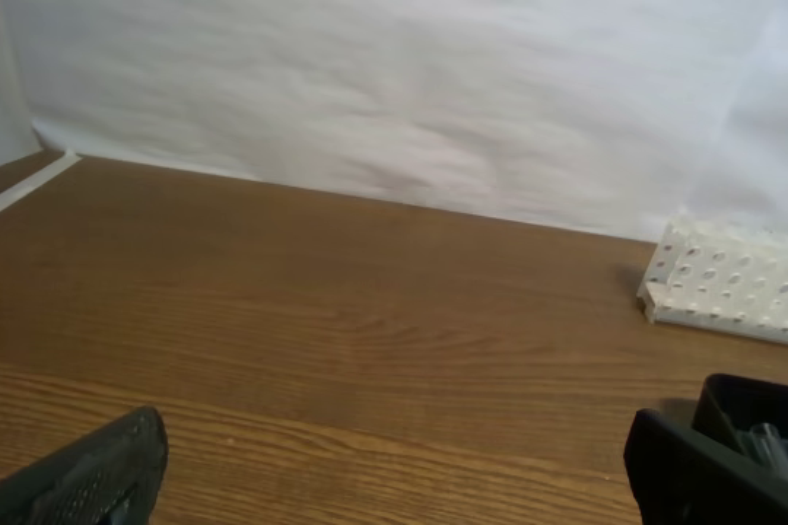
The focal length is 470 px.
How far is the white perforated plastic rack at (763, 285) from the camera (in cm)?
44.3
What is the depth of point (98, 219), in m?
0.512
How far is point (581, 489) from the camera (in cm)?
28.7
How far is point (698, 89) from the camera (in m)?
0.527
